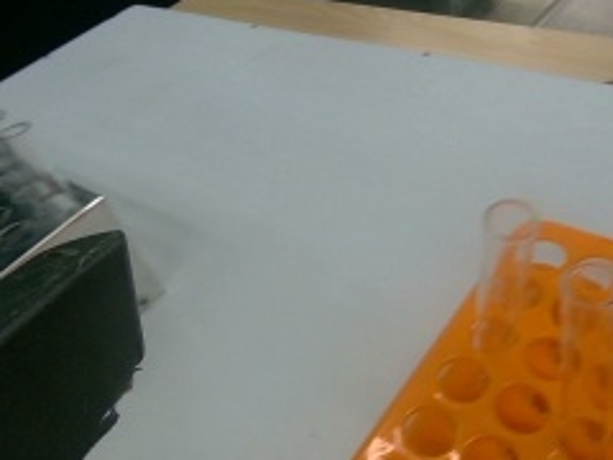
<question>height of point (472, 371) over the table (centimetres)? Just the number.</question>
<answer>4.8</answer>
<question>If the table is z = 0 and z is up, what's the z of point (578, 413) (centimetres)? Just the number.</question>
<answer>4.9</answer>
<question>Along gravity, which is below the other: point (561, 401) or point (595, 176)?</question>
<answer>point (595, 176)</answer>
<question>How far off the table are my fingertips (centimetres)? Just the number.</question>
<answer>13.8</answer>
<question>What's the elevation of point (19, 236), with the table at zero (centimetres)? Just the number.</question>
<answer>7.3</answer>
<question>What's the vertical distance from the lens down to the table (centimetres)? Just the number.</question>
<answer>22.5</answer>
